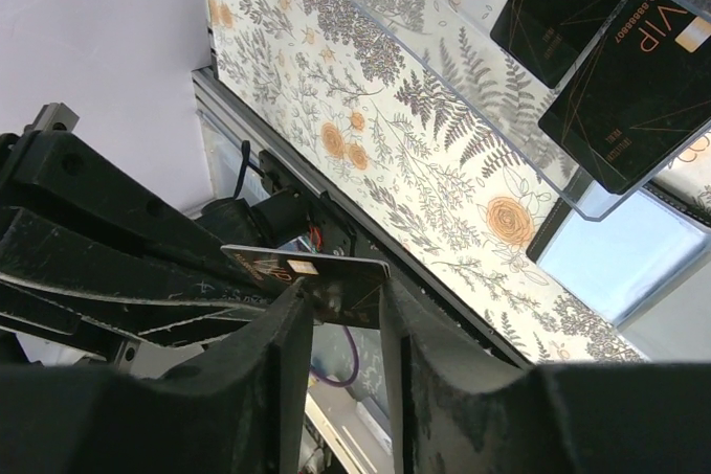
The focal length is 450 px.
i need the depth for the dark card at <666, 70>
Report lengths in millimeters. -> 185 millimetres or so.
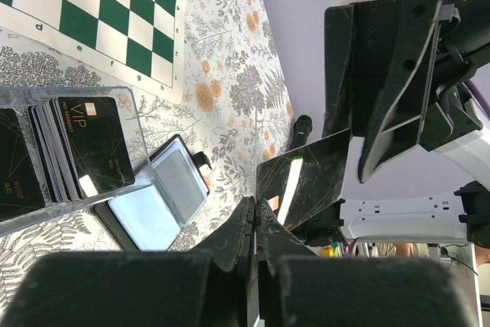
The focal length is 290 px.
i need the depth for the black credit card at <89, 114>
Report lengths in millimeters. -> 255 millimetres or so.
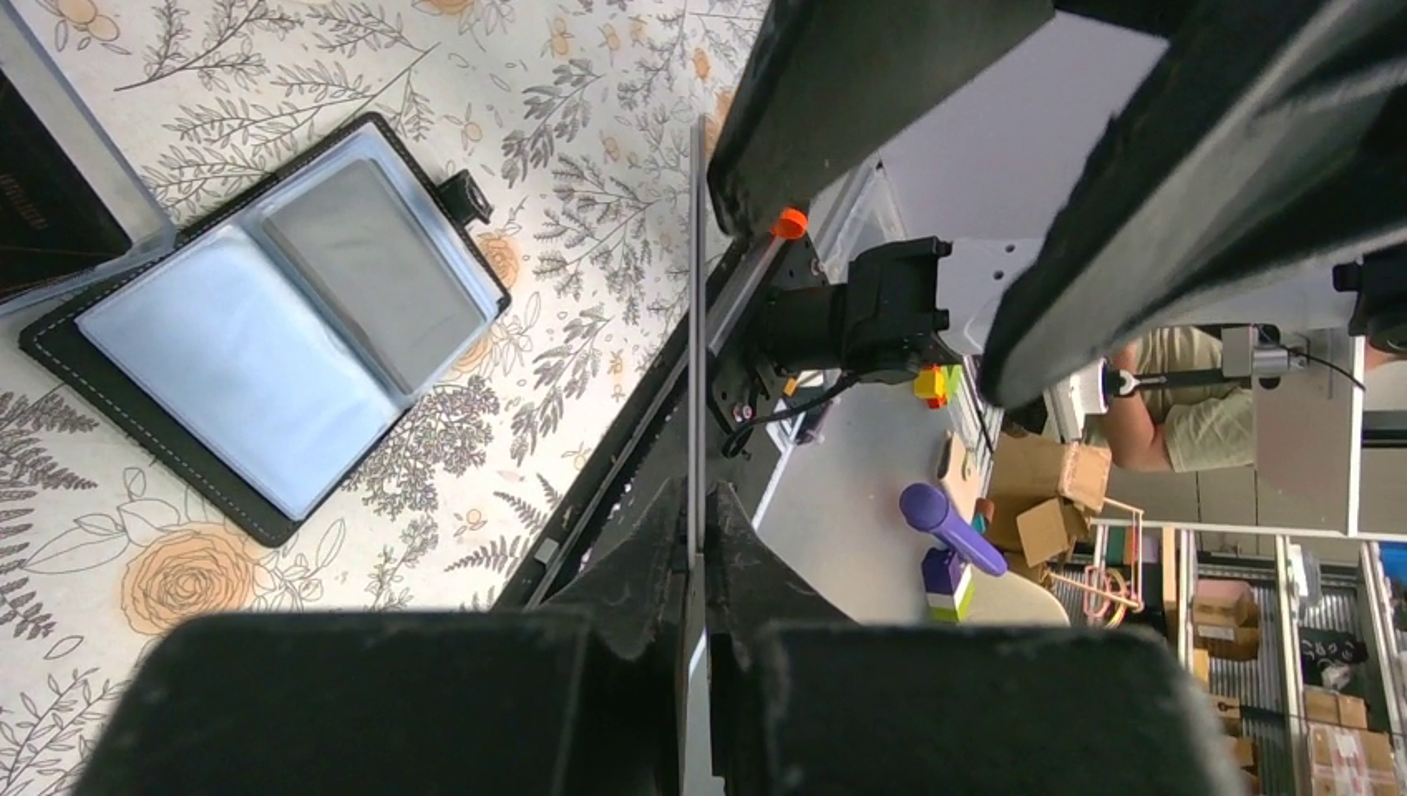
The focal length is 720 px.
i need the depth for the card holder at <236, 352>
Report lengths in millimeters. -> 254 millimetres or so.
